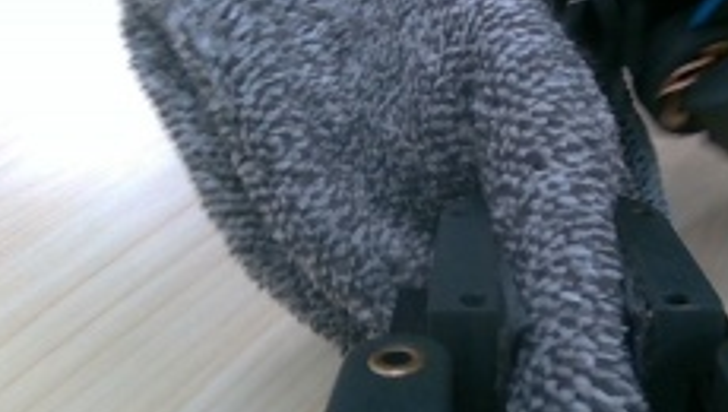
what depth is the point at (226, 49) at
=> around 10.5 centimeters
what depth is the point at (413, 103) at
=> around 9.8 centimeters
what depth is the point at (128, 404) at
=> around 19.3 centimeters
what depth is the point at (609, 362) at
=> around 7.1 centimeters
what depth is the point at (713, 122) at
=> around 10.5 centimeters
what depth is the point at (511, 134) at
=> around 8.8 centimeters
